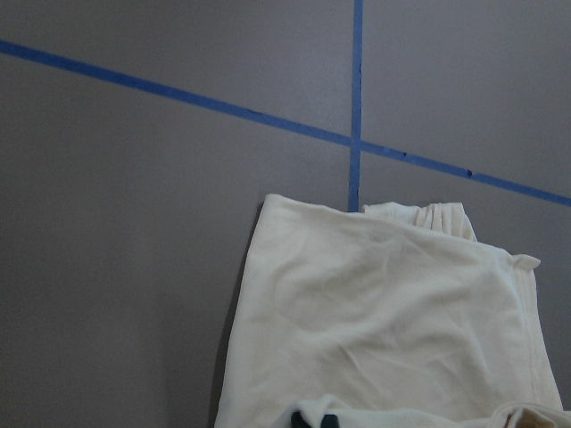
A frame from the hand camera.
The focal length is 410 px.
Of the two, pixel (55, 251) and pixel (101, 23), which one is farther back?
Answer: Pixel (101, 23)
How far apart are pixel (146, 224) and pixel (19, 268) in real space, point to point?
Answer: 8.2 cm
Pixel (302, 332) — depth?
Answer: 29.4 cm
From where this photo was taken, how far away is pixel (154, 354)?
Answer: 27.1 cm
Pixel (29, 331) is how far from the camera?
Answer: 25.2 cm
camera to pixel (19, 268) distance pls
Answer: 26.0 cm
